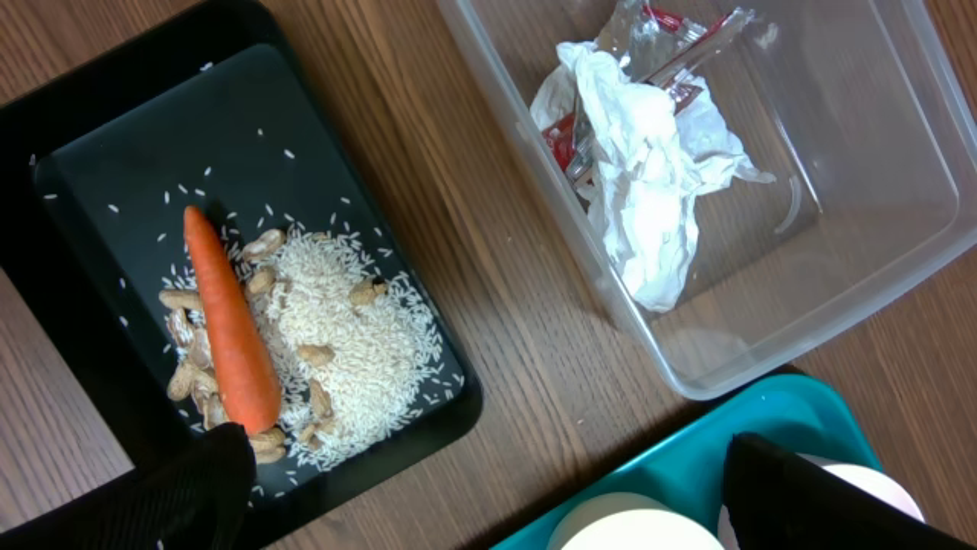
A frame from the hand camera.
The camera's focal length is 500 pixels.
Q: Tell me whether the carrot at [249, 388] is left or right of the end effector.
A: left
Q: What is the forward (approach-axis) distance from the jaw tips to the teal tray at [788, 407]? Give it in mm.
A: 190 mm
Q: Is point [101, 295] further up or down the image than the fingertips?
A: up
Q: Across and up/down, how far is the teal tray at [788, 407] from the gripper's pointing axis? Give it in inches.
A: 8.0 in right, 6.1 in down
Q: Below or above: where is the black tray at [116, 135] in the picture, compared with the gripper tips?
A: above
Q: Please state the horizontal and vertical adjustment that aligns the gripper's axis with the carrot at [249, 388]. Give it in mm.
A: 136 mm left, 108 mm down
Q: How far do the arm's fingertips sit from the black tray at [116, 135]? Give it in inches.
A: 12.4 in
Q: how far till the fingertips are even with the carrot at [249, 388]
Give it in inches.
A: 6.0 in
